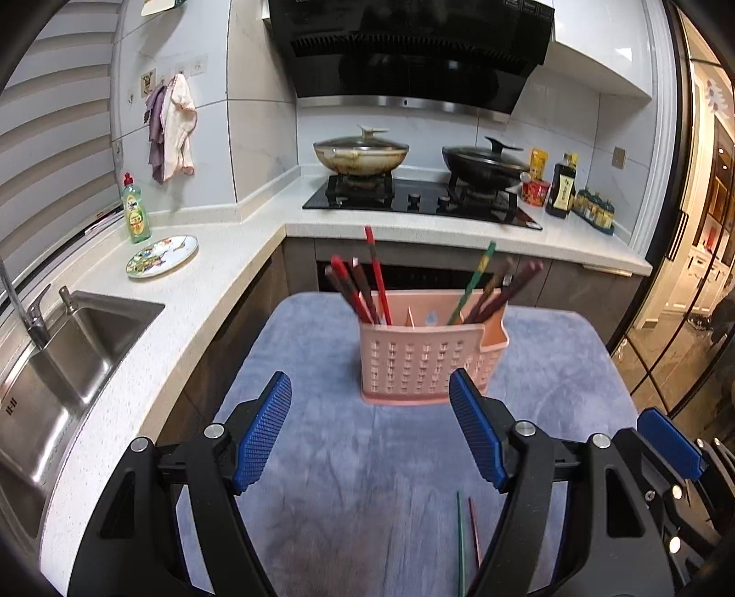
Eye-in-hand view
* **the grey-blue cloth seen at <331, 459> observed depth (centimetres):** 30.0
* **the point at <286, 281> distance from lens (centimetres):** 83.7
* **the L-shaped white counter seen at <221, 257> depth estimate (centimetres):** 55.5
